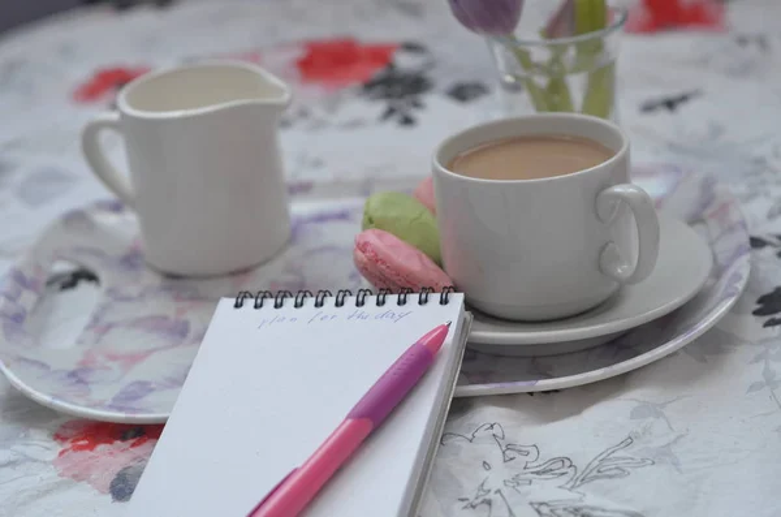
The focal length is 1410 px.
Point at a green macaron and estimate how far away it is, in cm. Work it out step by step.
Pixel: (404, 220)
Edge pixels: (369, 198), (439, 245)
Apparent span = √((439 − 369)² + (245 − 198)²) = 84 px
Real span ≈ 3.9 cm
Depth = focal length × real span ÷ apparent span = 1410 × 3.9 ÷ 84 = 65.5 cm
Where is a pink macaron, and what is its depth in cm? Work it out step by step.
Pixel: (396, 263)
Edge pixels: (356, 246), (451, 285)
Apparent span = √((451 − 356)² + (285 − 246)²) = 103 px
Real span ≈ 4.5 cm
Depth = focal length × real span ÷ apparent span = 1410 × 4.5 ÷ 103 = 61.6 cm
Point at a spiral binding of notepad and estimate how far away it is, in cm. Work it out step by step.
Pixel: (340, 297)
Edge pixels: (236, 300), (454, 289)
Apparent span = √((454 − 236)² + (300 − 289)²) = 218 px
Real span ≈ 9.5 cm
Depth = focal length × real span ÷ apparent span = 1410 × 9.5 ÷ 218 = 61.4 cm
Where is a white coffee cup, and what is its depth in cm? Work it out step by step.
Pixel: (543, 225)
Edge pixels: (439, 220), (657, 231)
Apparent span = √((657 − 439)² + (231 − 220)²) = 218 px
Real span ≈ 9.4 cm
Depth = focal length × real span ÷ apparent span = 1410 × 9.4 ÷ 218 = 60.8 cm
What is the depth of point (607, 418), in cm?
55.8
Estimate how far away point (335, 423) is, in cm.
54.3
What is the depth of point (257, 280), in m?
0.712
